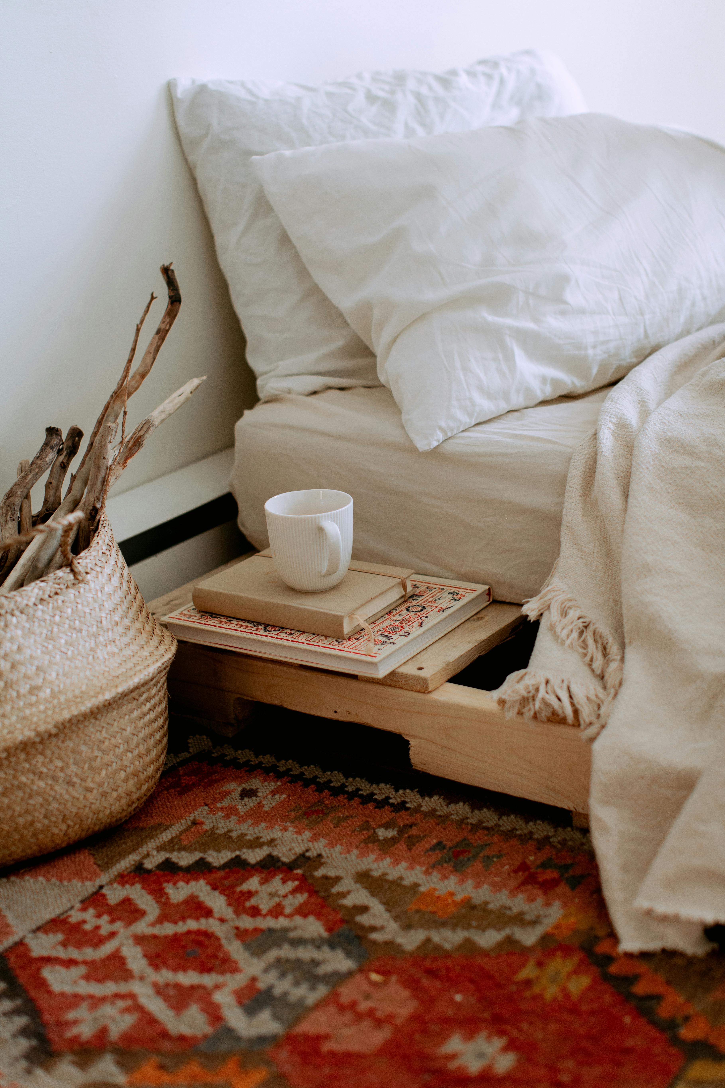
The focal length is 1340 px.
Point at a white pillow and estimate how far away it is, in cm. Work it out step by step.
Location: (314, 120)
Edges: (229, 289), (526, 51)
Apparent span = sqrt((526 - 229)^2 + (289 - 51)^2) = 381 px
Actual span ≈ 58.7 cm
Depth = focal length * actual span / apparent span = 1340 * 58.7 / 381 = 206.5 cm
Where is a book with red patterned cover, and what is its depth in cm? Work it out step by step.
Location: (353, 650)
Edges: (177, 637), (490, 597)
Apparent span = sqrt((490 - 177)^2 + (637 - 597)^2) = 316 px
Actual span ≈ 39.7 cm
Depth = focal length * actual span / apparent span = 1340 * 39.7 / 316 = 168.3 cm
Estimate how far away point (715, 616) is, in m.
1.483
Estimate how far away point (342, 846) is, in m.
1.561
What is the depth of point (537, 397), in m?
1.862
